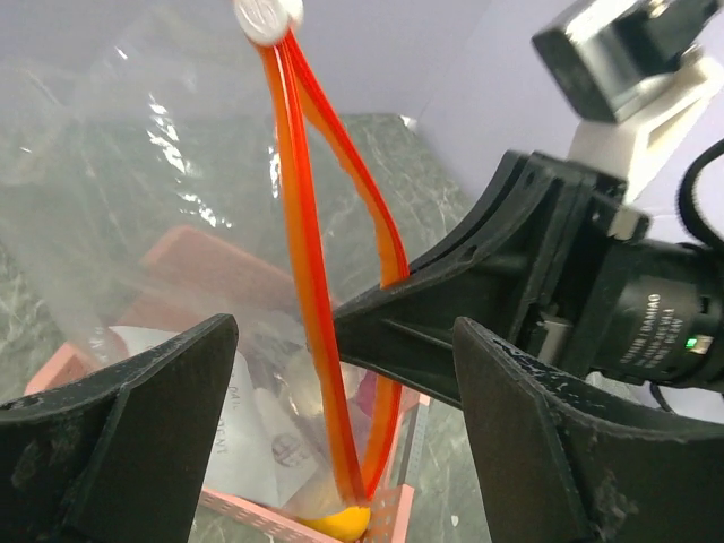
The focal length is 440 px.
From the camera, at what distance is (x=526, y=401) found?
0.09 metres

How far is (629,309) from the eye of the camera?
15.6cm

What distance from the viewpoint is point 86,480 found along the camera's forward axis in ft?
0.26

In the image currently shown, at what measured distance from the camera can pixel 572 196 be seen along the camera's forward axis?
14.5 centimetres

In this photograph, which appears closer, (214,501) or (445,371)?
(445,371)

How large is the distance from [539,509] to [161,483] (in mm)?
87

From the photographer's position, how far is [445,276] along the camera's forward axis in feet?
0.54

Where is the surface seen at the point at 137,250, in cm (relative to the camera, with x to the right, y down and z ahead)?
(-24.5, -2.6, 48.4)

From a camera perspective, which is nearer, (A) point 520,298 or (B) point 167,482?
(B) point 167,482

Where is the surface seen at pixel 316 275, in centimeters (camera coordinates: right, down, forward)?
(-1.4, 0.0, 13.9)

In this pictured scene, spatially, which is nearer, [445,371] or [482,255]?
[482,255]

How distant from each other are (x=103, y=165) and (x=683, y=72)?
0.59m

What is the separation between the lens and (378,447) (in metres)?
0.21

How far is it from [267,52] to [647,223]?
121 millimetres

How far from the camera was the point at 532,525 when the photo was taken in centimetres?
9.1

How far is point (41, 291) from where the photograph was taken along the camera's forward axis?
16.48 inches

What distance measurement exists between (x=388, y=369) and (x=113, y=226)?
1.410ft
